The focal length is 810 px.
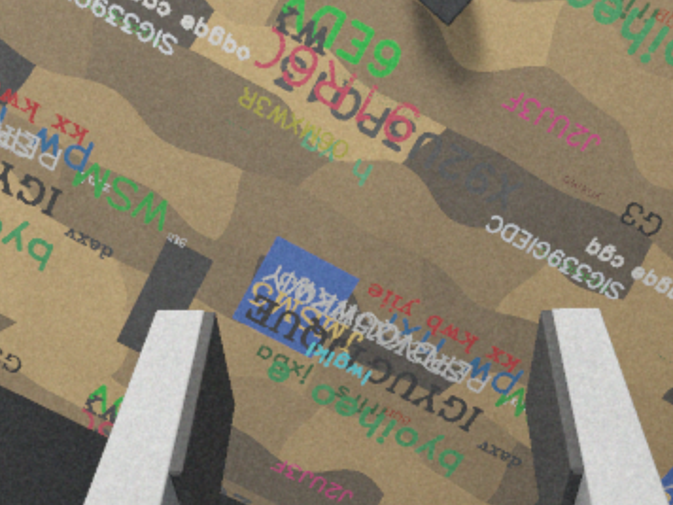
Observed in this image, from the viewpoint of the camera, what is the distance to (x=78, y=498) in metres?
1.57

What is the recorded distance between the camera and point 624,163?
1.359ft

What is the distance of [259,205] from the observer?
455 millimetres

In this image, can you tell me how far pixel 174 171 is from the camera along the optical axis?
0.45 m

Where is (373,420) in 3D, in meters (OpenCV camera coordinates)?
(0.023, 0.102, 0.508)

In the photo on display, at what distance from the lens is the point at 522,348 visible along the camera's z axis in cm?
47.1

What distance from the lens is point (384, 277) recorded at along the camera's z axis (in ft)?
1.52

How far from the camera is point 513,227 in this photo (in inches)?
17.29

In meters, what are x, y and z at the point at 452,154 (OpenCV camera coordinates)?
(0.062, -0.052, 0.426)

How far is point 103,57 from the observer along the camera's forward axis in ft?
1.41

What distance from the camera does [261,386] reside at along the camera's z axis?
50.8cm
